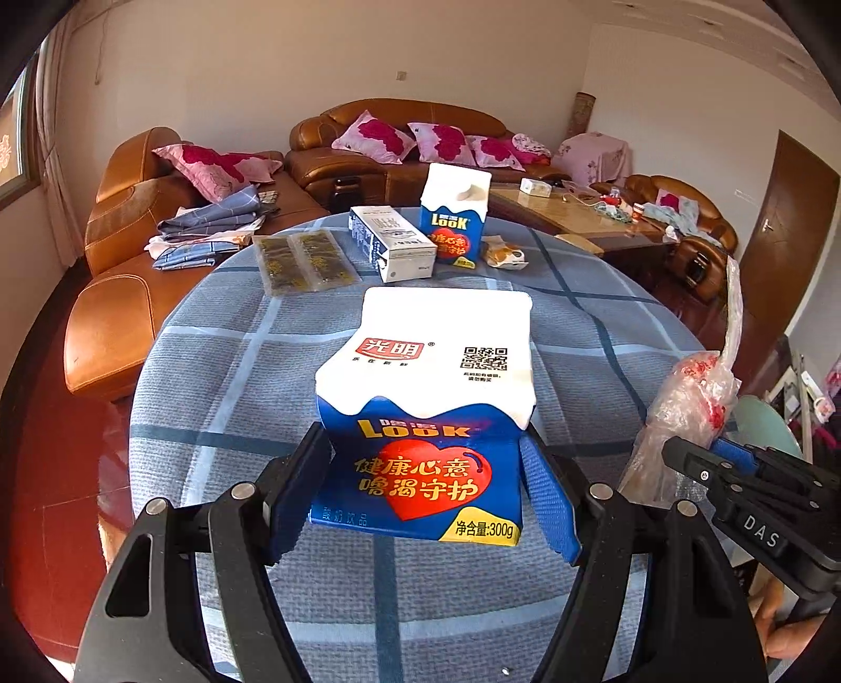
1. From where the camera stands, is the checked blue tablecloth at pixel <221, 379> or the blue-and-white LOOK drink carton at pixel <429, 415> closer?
the blue-and-white LOOK drink carton
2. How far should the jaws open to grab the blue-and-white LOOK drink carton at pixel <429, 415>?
roughly 7.0 cm
